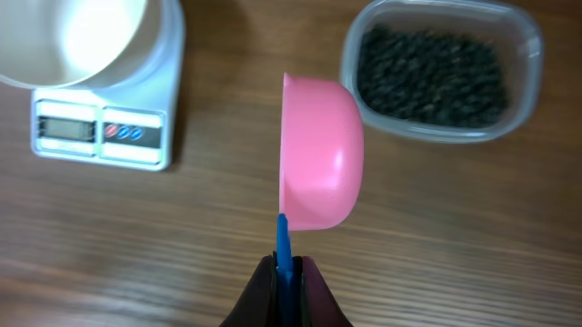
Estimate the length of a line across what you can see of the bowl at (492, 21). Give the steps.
Actual span ≈ 16.7 cm
Edge pixels: (341, 71), (541, 71)
Apparent span = 541 − 341 = 200 px
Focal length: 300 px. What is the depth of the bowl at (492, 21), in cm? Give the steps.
Depth = focal length × actual span ÷ apparent span = 300 × 16.7 ÷ 200 = 25.1 cm
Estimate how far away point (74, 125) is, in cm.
31.5
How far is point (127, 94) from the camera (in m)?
0.309
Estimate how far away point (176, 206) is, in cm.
33.2
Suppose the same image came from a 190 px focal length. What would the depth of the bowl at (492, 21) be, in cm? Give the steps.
Depth = focal length × actual span ÷ apparent span = 190 × 16.7 ÷ 200 = 15.9 cm
